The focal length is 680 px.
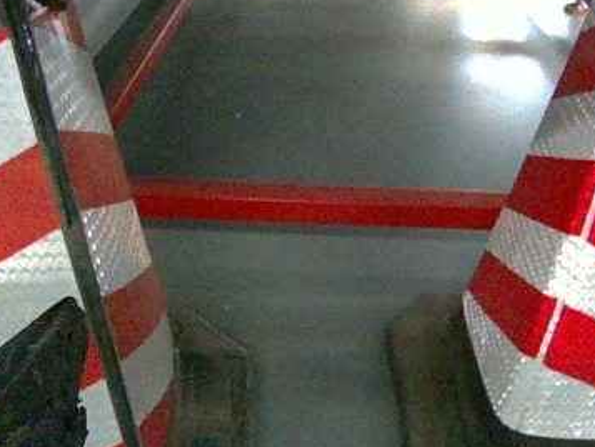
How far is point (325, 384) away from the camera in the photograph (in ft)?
2.66

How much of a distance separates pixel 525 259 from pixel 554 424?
155 millimetres

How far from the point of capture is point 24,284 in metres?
0.45

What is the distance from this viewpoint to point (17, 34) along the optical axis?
38.3 centimetres

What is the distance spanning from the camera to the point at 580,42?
1.855 feet

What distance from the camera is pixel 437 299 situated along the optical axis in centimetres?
90.4

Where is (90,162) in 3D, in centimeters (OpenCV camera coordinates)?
(-14.4, -4.3, 47.4)

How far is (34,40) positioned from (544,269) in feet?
1.44

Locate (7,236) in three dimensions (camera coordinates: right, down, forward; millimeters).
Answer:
(-184, 7, 435)

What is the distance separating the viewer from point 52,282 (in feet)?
1.50

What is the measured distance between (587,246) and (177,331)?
1.515 ft

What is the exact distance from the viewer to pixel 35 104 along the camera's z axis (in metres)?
0.40

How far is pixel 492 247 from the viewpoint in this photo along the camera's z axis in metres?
0.71

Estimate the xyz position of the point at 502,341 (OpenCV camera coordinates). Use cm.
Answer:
(19.8, 11.3, 65.4)

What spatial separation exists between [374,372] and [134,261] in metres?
0.38

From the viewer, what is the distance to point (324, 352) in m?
0.85
